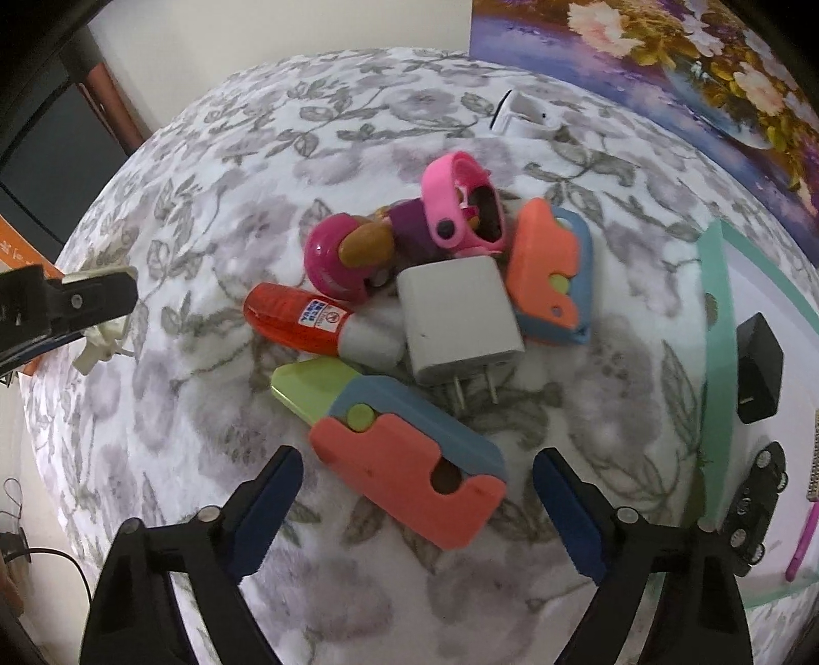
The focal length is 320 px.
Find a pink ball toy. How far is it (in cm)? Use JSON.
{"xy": [333, 261], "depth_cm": 11.7}
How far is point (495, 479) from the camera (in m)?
0.10
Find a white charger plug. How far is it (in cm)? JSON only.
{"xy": [456, 317], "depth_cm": 11.1}
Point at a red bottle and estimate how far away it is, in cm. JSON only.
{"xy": [302, 317], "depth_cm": 12.2}
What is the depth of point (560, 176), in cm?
16.4
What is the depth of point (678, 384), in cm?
12.0
